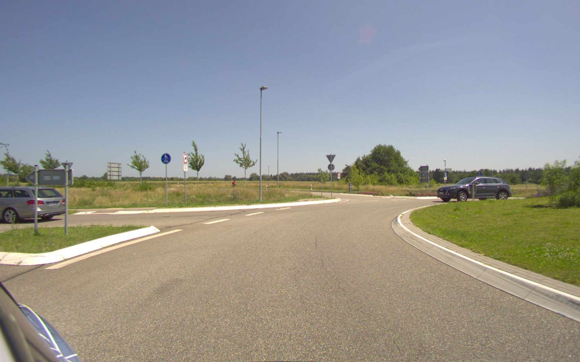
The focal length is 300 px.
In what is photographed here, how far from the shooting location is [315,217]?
12.3 meters

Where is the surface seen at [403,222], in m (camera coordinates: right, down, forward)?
(3.61, 1.26, 9.23)

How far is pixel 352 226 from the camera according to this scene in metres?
9.72

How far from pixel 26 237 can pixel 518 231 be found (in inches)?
454

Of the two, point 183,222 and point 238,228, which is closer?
point 238,228

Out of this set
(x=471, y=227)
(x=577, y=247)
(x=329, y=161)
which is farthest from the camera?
(x=329, y=161)

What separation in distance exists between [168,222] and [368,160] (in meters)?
69.2

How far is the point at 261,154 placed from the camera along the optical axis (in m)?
22.4

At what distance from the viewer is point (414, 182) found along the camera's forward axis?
69.9 metres

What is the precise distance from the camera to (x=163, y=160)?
55.9 feet

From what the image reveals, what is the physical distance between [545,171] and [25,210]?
19.0 meters

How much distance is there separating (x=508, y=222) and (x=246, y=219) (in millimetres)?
8403

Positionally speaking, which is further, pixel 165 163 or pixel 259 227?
pixel 165 163

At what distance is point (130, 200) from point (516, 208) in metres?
23.0

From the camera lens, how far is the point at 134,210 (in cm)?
1710

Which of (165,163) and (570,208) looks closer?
(570,208)

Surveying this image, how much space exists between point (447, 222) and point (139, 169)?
51.2 m

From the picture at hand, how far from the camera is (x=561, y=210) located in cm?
815

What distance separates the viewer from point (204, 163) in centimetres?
4562

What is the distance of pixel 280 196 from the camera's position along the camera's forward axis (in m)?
25.6

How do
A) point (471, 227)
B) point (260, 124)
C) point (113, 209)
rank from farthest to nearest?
1. point (260, 124)
2. point (113, 209)
3. point (471, 227)

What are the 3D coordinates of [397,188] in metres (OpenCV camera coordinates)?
(21.09, 1.47, 56.71)

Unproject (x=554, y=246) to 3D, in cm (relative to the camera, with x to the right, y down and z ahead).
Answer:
(457, 109, 512)
